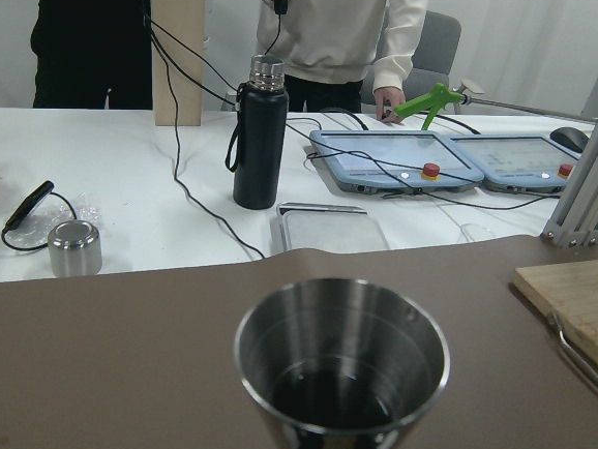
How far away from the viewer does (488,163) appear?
0.981m

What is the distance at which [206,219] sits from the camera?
2.375 ft

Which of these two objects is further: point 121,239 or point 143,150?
point 143,150

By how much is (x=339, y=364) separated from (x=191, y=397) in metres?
0.183

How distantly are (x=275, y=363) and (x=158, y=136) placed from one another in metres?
0.842

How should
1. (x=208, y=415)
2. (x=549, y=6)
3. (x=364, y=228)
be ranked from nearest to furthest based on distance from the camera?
(x=208, y=415) < (x=364, y=228) < (x=549, y=6)

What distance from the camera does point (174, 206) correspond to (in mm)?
742

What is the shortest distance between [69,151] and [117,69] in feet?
1.639

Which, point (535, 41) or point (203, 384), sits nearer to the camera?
point (203, 384)

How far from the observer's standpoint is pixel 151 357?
1.196 feet

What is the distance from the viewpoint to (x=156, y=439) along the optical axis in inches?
12.24

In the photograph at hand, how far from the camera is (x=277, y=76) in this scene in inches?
26.55

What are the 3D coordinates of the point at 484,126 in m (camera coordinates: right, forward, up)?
(0.474, 1.234, 0.250)

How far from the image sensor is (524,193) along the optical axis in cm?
93.5

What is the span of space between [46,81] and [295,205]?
0.923 metres

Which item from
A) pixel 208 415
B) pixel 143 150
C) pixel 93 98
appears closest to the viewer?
pixel 208 415

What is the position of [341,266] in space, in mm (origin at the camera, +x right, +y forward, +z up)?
(44, 490, -43)

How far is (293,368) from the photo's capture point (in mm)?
193

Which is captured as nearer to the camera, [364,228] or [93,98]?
[364,228]

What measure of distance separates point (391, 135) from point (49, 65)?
0.909 meters

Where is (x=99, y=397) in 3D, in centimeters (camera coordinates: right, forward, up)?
(-13.7, 33.0, -11.9)

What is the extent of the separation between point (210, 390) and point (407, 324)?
0.212m

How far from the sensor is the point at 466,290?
0.491 m
